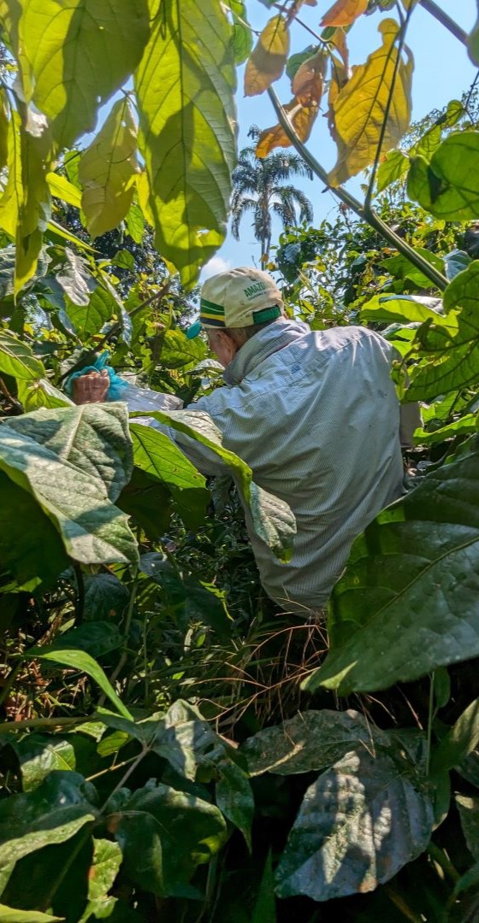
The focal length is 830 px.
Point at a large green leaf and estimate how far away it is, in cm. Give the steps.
Pixel: (253, 496)
Opposite edges: (177, 411), (292, 547)
Span in the image = sqrt((292 - 177)**2 + (547 - 411)**2) = 178 px
Physical span ~ 22.1 cm
Distance = focal length * physical span / span in the image = 830 * 22.1 / 178 = 103.1 cm
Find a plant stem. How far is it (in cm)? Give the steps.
Pixel: (357, 203)
Opposite edges: (268, 91), (443, 290)
Span in the image = sqrt((443 - 268)**2 + (290 - 91)**2) = 265 px
Physical span ~ 26.4 cm
Distance = focal length * physical span / span in the image = 830 * 26.4 / 265 = 82.7 cm
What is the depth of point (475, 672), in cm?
107.5
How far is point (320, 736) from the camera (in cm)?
93.2
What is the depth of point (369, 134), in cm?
75.1
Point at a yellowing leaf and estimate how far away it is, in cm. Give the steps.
Pixel: (32, 196)
Opposite edges: (16, 292), (37, 115)
Span in the image = sqrt((37 - 16)**2 + (292 - 115)**2) = 178 px
Physical span ~ 15.0 cm
Distance = focal length * physical span / span in the image = 830 * 15.0 / 178 = 69.9 cm
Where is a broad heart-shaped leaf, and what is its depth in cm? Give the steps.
Pixel: (372, 106)
Opposite edges: (339, 184), (398, 26)
Span in the image = sqrt((398 - 339)**2 + (184 - 26)**2) = 169 px
Physical span ~ 15.3 cm
Distance = focal length * physical span / span in the image = 830 * 15.3 / 169 = 75.1 cm
